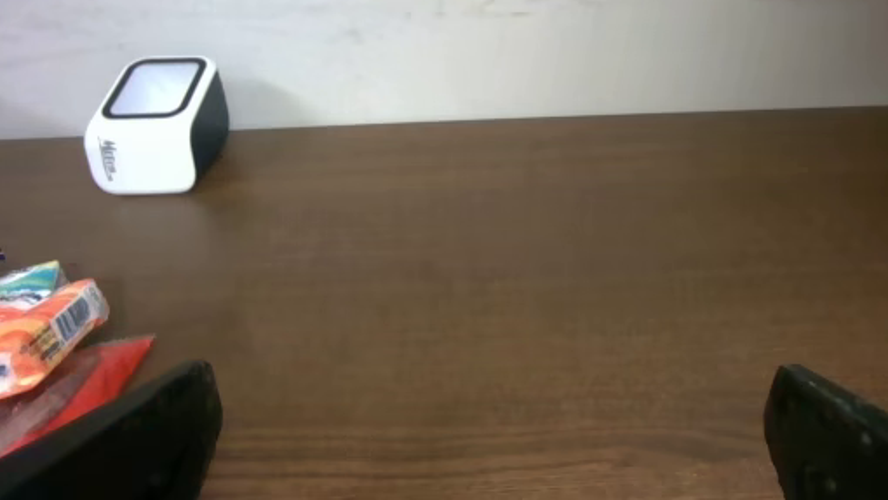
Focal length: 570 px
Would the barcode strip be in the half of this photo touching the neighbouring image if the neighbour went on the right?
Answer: No.
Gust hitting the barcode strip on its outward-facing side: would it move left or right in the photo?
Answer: Right.
